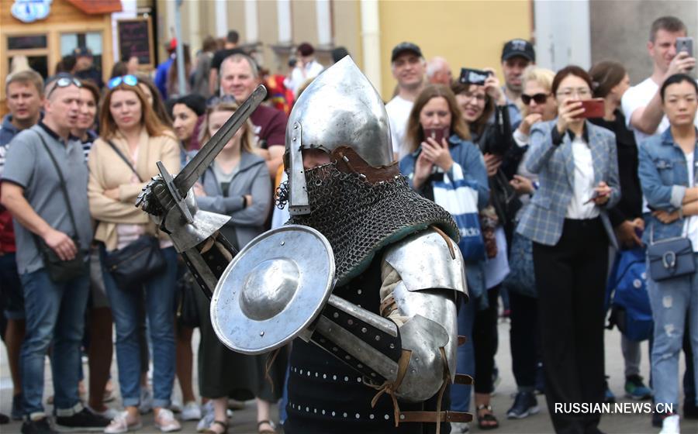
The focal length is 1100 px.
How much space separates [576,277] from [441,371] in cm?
316

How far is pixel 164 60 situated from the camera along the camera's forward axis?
19562 mm

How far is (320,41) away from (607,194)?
43.2 feet

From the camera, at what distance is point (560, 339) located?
232 inches

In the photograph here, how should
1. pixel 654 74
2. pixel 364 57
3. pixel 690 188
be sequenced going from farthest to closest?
pixel 364 57, pixel 654 74, pixel 690 188

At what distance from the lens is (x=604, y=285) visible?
599cm

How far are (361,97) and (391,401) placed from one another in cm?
92

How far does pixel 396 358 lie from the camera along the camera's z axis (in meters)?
2.86

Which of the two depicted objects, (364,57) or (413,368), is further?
(364,57)

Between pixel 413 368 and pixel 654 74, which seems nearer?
pixel 413 368

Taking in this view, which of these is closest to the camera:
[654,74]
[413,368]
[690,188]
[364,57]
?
[413,368]

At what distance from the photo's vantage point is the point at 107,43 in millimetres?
17953

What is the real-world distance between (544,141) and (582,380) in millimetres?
1326

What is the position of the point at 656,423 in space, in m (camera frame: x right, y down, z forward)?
(1.70, 1.14, 6.09)

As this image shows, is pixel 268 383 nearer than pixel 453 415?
No

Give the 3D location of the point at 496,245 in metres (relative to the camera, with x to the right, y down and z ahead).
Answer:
(0.84, 0.16, 6.27)

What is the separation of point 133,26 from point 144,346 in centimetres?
957

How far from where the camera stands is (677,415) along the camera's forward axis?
229 inches

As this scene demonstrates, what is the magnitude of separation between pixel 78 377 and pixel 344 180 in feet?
12.7

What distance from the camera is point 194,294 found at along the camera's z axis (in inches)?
242

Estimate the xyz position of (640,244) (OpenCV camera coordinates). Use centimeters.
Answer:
(174, 16, 657)

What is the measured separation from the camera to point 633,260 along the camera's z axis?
21.5 ft

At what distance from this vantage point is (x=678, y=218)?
5.90 meters
